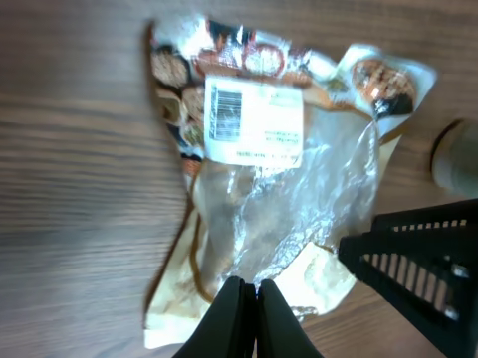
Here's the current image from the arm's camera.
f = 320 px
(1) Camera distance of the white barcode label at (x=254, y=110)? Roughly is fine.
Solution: That's 156 millimeters.
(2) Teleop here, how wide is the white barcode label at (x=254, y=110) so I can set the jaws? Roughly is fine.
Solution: That'd be about 48 millimeters.
